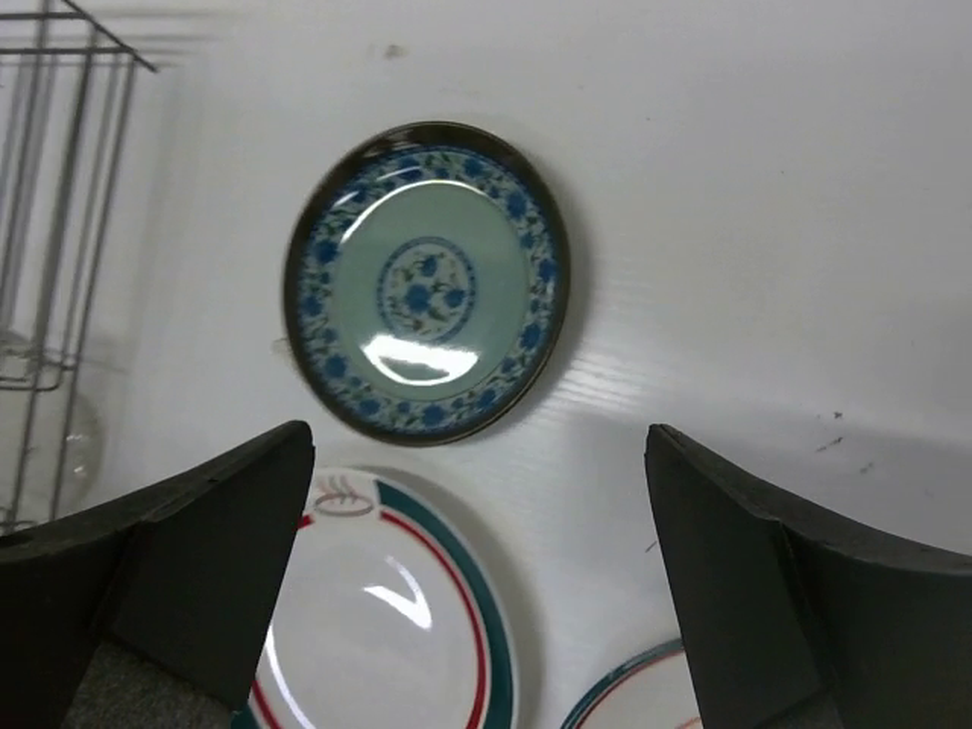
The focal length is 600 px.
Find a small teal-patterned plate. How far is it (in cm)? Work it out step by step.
Location: (427, 280)
Edge pixels: (426, 123), (426, 444)
Span in pixels = 444 - 123 = 321 px
Physical span ≈ 15.0 cm
Depth = focal length * physical span / span in pixels = 600 * 15.0 / 321 = 28.0 cm
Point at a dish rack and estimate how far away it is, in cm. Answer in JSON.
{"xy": [69, 72], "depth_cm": 39.7}
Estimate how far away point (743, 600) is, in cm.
8.8
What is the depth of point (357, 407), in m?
0.292
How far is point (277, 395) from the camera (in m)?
0.324
